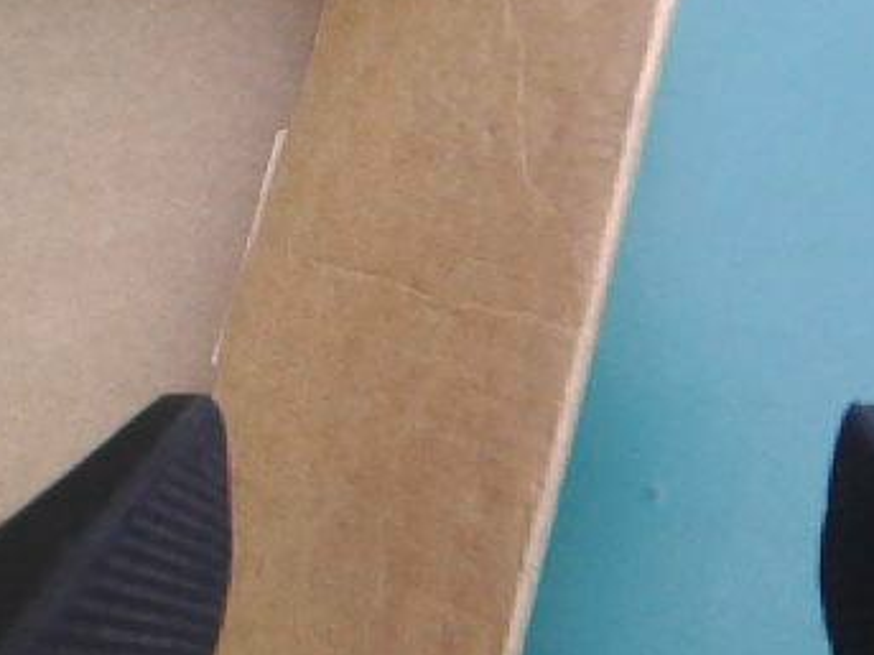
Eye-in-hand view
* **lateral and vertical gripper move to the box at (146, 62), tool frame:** 10.2 centimetres to the left, 2.4 centimetres down
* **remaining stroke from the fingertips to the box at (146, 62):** 22.6 centimetres
